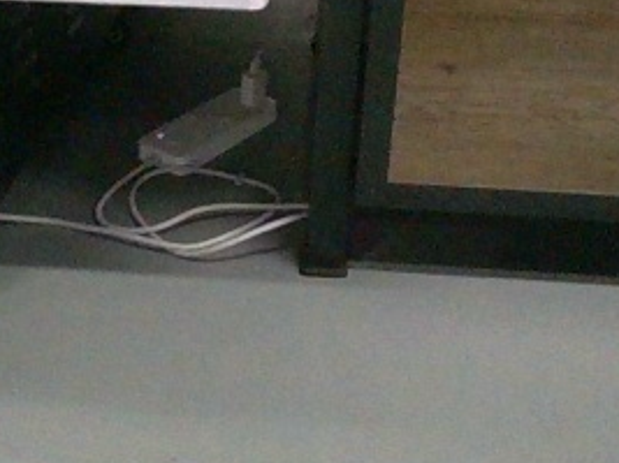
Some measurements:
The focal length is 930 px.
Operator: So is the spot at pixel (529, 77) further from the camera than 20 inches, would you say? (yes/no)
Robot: Yes
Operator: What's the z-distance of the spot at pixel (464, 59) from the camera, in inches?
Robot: The distance between the lens and the spot at pixel (464, 59) is 36.6 inches.
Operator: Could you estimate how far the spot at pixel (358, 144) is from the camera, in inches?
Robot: The distance between the lens and the spot at pixel (358, 144) is 38.0 inches.
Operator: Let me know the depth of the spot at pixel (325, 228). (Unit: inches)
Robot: As far as I can tell, the spot at pixel (325, 228) is 40.0 inches from the camera.
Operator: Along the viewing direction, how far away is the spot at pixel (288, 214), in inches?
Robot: Relative to the camera, the spot at pixel (288, 214) sits at a depth of 42.6 inches.
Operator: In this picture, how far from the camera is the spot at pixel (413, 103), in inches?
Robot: The spot at pixel (413, 103) lies at roughly 37.5 inches from the camera.
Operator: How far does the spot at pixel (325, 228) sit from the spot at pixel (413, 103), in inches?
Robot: Straight-line distance, the spot at pixel (413, 103) to the spot at pixel (325, 228): 6.7 inches.
